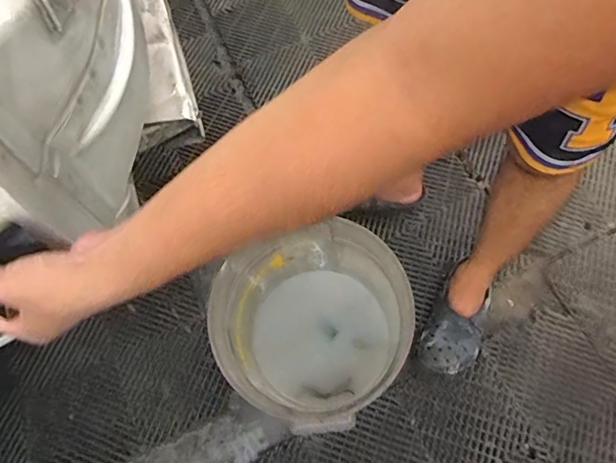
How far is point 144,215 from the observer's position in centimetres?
32.0

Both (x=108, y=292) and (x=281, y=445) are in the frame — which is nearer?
(x=108, y=292)

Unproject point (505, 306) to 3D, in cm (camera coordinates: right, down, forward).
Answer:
(41.2, 15.6, 100.6)

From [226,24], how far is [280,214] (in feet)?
4.049

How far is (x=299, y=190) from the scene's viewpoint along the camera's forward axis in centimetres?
26.1

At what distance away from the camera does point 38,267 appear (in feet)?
1.100

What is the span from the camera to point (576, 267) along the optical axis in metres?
1.047

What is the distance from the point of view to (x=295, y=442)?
2.962 feet

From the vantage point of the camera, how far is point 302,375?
919mm

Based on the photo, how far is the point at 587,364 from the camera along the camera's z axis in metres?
0.949

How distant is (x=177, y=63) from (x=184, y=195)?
19.46 inches

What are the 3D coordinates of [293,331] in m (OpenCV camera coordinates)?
(-0.030, 0.201, 0.964)

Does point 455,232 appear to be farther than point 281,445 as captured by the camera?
Yes

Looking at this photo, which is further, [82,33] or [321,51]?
[321,51]

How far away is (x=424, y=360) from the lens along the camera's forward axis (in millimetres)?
936

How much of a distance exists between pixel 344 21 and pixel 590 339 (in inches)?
38.49

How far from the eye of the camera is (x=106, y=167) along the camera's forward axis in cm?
48.8

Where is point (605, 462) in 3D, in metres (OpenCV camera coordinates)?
(0.540, 0.419, 0.874)

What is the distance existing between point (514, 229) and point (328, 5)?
879 millimetres

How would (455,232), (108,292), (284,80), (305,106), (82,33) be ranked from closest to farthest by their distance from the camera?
(305,106)
(108,292)
(82,33)
(455,232)
(284,80)

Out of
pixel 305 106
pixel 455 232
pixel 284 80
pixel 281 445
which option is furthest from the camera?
pixel 284 80

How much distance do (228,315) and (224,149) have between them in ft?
1.749

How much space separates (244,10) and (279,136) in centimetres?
124.1
